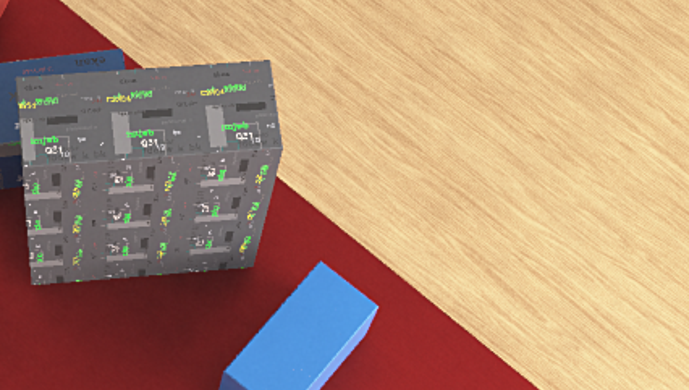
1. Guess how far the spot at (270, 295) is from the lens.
1.19 meters
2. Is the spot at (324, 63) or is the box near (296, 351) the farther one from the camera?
the spot at (324, 63)
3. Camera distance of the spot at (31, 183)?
1.01 meters
